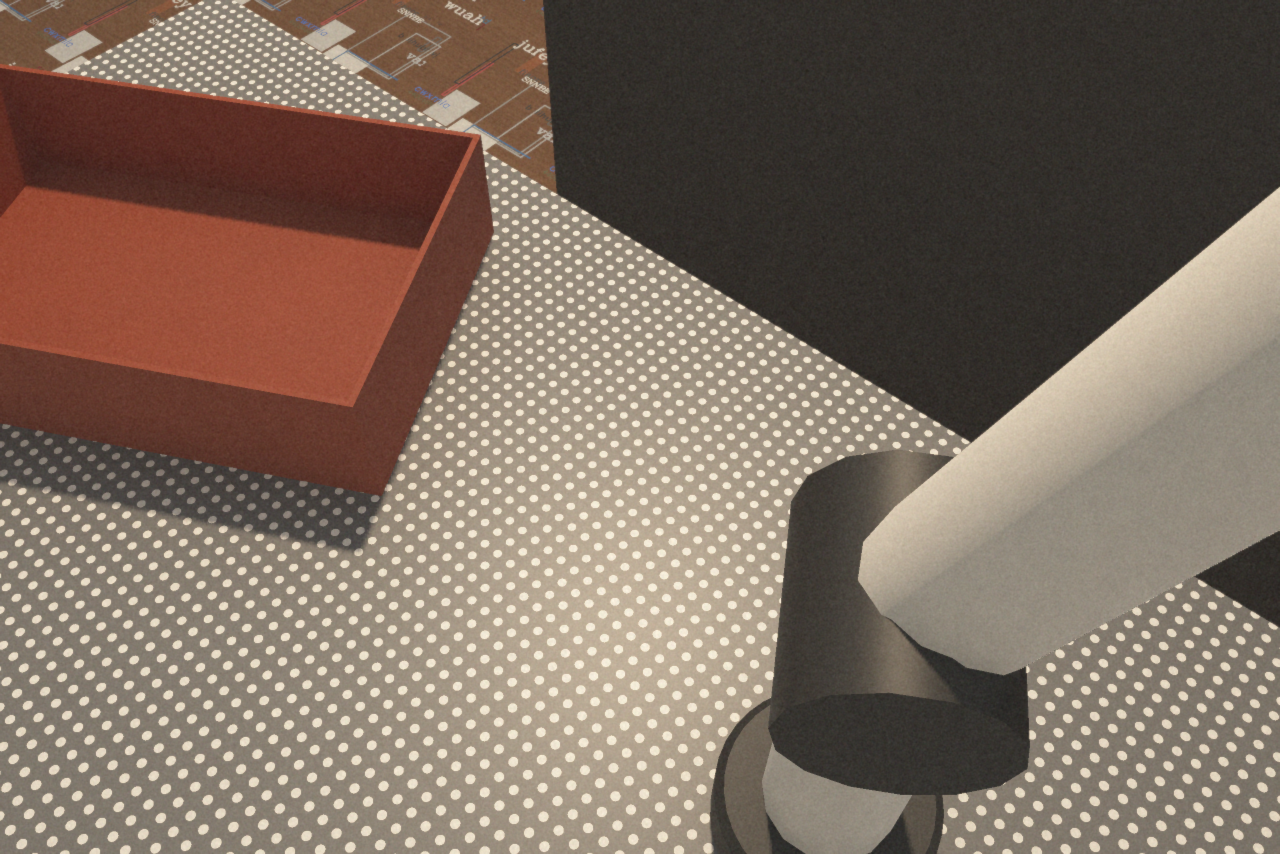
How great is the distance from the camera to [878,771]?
33.0cm

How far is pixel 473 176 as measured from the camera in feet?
2.109

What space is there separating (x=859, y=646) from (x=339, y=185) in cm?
51.2

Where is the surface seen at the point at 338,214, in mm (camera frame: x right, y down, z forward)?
(-191, -135, 708)

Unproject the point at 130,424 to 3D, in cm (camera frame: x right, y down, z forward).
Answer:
(-26.6, -0.1, 58.2)

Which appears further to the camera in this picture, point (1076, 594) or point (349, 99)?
point (349, 99)

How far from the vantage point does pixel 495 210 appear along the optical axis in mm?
716

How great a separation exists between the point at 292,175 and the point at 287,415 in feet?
0.729

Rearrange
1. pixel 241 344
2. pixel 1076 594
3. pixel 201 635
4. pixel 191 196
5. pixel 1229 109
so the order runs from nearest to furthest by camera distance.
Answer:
pixel 1076 594
pixel 201 635
pixel 241 344
pixel 191 196
pixel 1229 109

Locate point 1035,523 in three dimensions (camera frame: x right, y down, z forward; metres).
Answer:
(0.090, 0.022, 0.253)

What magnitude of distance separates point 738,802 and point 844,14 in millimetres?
703

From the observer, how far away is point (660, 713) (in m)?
0.514

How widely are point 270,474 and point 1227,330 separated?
493mm

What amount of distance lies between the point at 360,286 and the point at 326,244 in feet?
0.146

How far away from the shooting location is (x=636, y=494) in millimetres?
586

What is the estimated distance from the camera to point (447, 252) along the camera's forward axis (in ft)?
2.036

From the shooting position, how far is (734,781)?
0.460 metres

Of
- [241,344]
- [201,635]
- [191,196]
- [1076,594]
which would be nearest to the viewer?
[1076,594]

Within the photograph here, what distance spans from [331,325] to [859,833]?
0.412 metres

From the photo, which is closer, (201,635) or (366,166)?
(201,635)

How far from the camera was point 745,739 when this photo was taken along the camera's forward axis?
0.471m

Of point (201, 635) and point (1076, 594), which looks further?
point (201, 635)

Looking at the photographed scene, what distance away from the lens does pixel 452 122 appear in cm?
220.5
